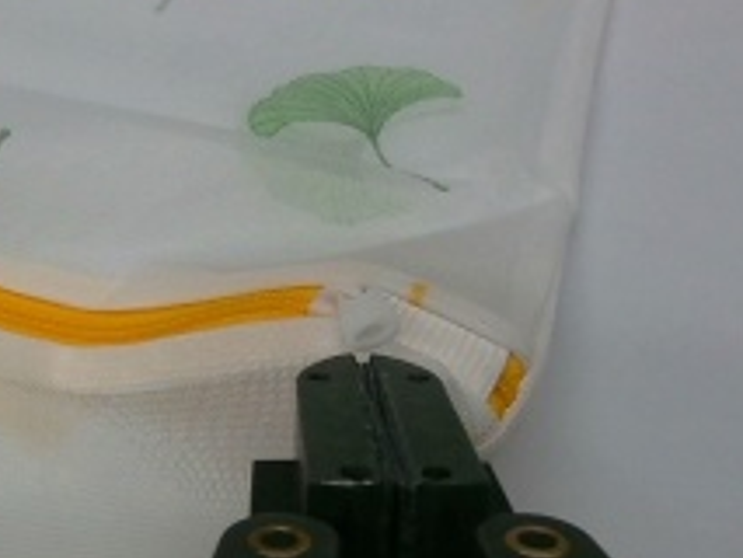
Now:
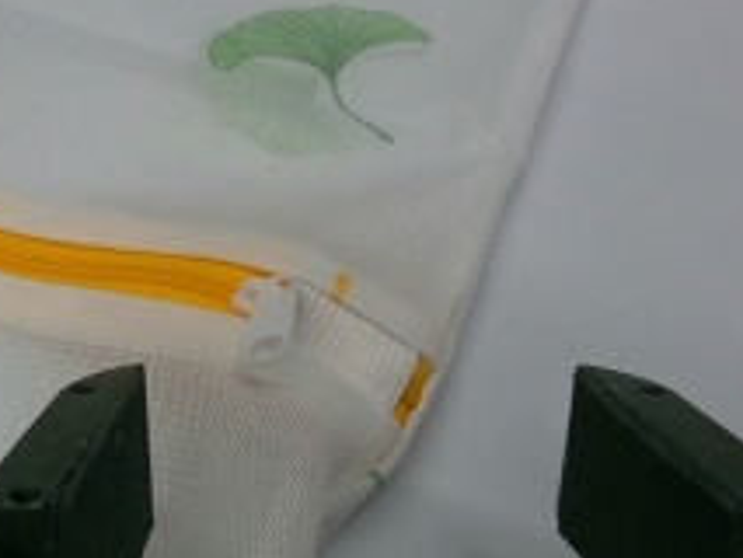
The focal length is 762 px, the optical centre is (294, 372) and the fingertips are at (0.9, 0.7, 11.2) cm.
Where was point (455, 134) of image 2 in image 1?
[504, 181]
